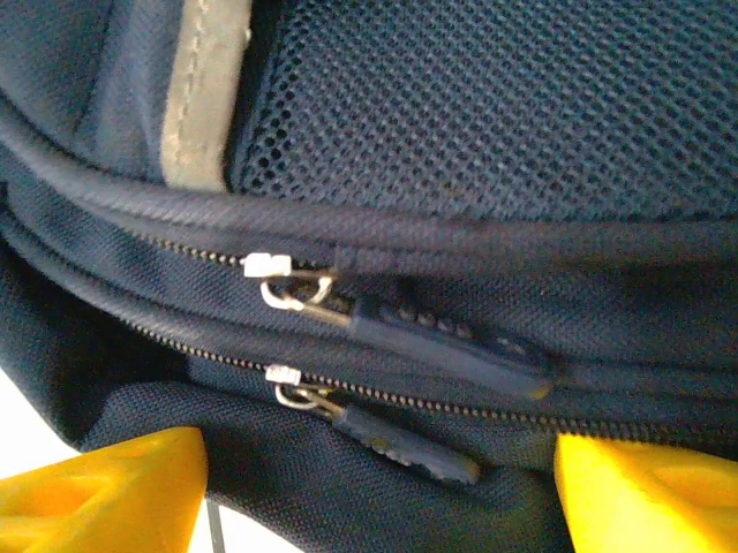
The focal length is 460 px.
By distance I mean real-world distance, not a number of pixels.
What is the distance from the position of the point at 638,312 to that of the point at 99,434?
0.099 m

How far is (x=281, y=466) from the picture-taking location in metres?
0.088

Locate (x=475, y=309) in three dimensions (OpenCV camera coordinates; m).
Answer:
(0.017, 0.004, 0.072)

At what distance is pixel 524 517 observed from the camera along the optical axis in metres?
0.083

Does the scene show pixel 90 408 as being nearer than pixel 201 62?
No

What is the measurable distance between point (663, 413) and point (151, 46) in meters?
0.098

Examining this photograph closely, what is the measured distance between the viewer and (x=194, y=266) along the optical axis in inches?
3.00

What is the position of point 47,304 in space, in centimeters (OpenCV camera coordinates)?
(-6.3, 0.5, 8.9)

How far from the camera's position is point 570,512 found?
0.284ft

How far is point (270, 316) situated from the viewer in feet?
0.253

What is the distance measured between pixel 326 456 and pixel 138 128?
0.065 metres

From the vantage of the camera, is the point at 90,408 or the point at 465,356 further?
the point at 90,408

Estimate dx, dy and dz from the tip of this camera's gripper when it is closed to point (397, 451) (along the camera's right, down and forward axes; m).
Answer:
(0.003, -0.004, -0.011)

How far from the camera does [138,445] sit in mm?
81

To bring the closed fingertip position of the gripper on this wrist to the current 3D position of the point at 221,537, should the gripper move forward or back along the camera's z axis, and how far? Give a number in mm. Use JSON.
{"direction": "forward", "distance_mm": 46}

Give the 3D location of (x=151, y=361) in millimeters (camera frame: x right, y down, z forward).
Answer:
(-45, 17, 95)

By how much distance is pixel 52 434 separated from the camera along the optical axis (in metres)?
0.150

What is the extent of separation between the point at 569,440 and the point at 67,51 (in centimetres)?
10.9

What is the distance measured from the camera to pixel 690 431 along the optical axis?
0.073 m

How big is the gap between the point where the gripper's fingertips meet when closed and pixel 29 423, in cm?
13.1

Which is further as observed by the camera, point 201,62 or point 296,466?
point 296,466

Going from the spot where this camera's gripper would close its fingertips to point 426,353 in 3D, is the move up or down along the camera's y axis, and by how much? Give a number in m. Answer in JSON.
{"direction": "up", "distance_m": 0.024}

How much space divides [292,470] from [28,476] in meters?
0.042

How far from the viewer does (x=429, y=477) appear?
3.38 inches
